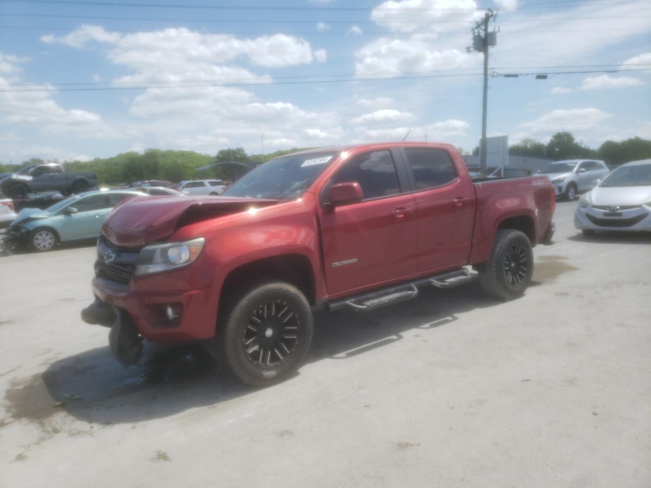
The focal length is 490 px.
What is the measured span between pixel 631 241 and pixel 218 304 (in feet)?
29.5

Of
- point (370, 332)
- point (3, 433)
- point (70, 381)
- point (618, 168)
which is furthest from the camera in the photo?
point (618, 168)

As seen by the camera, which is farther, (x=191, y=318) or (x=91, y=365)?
(x=91, y=365)

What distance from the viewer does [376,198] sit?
461cm

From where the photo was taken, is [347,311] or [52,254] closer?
[347,311]

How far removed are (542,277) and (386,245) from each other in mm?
3507

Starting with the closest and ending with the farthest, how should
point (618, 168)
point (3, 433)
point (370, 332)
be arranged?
point (3, 433), point (370, 332), point (618, 168)

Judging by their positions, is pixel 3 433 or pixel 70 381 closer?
pixel 3 433

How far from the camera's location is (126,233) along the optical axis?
146 inches

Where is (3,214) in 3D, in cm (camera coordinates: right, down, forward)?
(-1015, -94, 1562)

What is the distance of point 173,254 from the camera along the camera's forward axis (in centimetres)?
346

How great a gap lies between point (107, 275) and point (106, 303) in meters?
0.23

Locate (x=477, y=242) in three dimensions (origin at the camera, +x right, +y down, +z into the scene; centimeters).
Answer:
(169, -2, 550)

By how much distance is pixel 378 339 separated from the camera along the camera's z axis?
4.84 metres

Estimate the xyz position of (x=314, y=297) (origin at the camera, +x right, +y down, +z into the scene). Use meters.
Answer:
(-0.09, 0.45, 4.19)

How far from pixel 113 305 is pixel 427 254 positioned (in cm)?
294

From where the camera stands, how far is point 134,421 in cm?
344

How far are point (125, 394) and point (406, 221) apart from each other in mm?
2852

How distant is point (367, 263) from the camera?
447cm

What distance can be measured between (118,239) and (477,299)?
4.25 meters

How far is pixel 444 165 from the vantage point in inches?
211

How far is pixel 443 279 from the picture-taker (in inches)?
204

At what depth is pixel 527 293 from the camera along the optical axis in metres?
6.20
